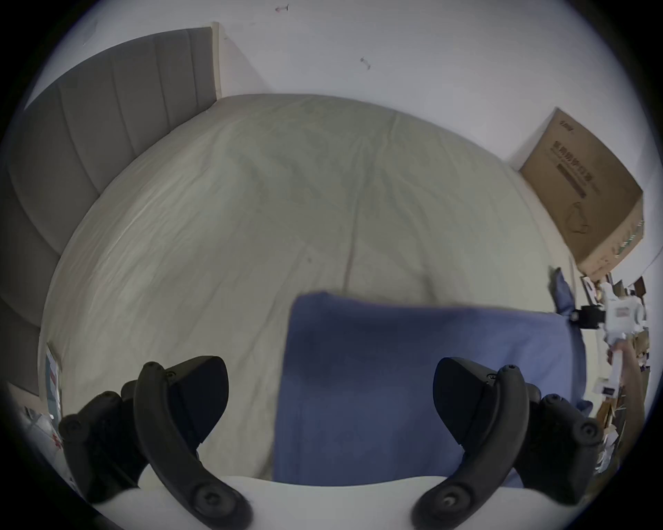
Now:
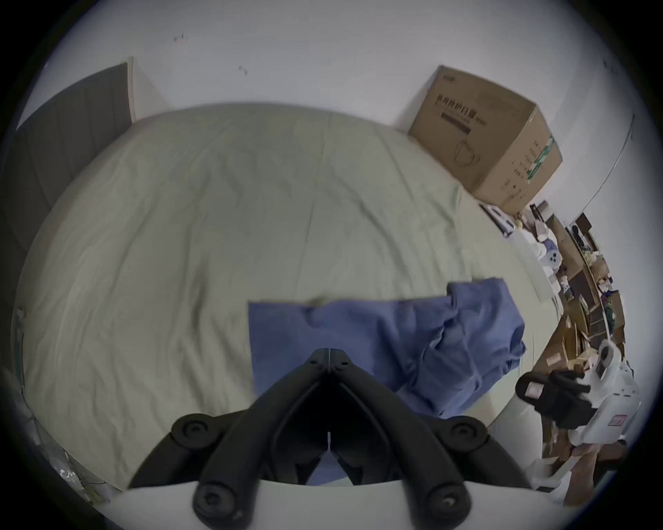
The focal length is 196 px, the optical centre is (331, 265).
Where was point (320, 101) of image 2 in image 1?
[446, 121]
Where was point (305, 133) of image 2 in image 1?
[468, 176]
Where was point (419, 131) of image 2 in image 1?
[531, 174]
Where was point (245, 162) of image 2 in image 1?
[447, 225]
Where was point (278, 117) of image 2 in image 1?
[423, 139]
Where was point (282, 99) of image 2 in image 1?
[407, 110]
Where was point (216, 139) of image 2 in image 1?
[378, 160]
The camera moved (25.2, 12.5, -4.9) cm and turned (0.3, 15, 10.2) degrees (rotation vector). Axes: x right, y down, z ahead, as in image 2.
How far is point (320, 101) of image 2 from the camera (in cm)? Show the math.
In image 1: (446, 121)
Lens distortion: too large to triangulate
Estimated depth ≈ 71.3 cm
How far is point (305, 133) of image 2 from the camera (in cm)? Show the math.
In image 1: (468, 176)
Lens distortion: too large to triangulate
Estimated depth ≈ 47.5 cm
